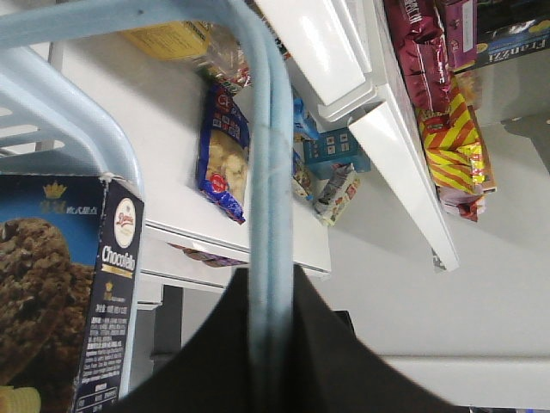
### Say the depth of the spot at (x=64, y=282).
20.0 cm.

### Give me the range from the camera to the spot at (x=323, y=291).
124.6 cm.

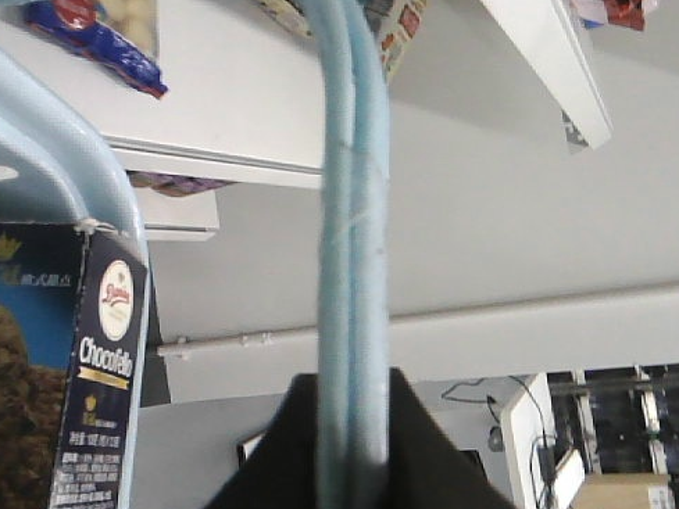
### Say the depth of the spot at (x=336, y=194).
9.4 cm.

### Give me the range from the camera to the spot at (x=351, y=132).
9.5 cm.

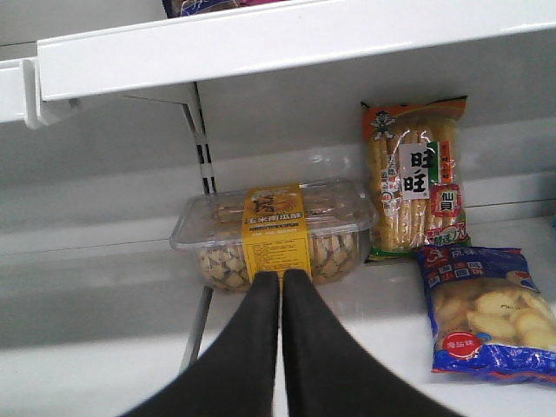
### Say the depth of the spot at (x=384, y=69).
55.0 cm.

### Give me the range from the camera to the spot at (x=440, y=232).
55.0 cm.

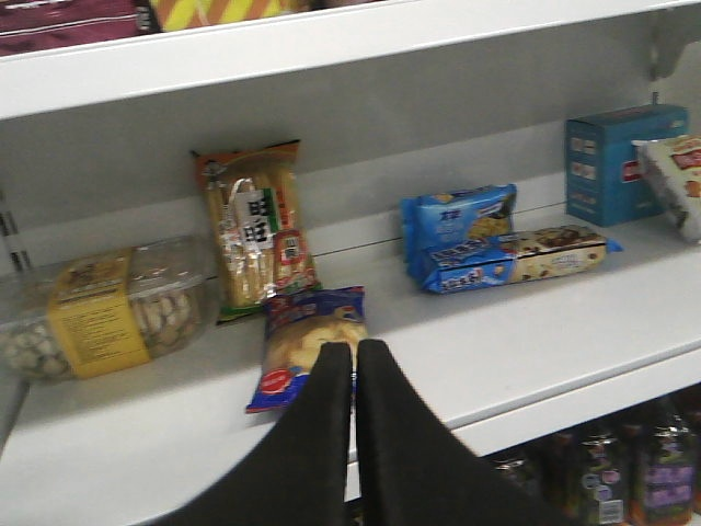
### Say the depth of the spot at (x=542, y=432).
46.6 cm.

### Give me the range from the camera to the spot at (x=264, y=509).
6.0 cm.

